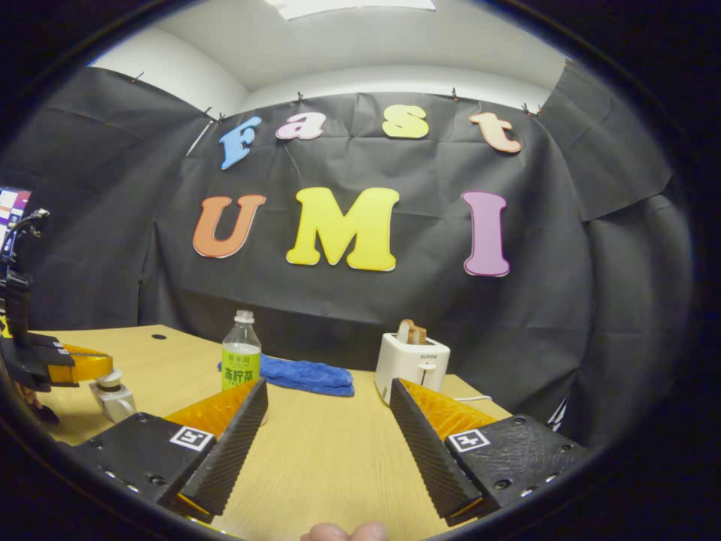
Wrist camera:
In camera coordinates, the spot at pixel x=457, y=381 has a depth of 59.8cm.
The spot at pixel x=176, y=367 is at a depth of 41.1cm.
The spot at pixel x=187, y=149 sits 99.1cm from the camera.
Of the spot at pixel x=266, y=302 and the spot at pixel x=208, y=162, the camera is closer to the spot at pixel x=266, y=302.
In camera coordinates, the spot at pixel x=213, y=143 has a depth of 101.8cm.
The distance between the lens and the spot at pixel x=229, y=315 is 74.1cm.
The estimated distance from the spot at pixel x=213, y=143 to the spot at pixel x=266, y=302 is 114.1cm.
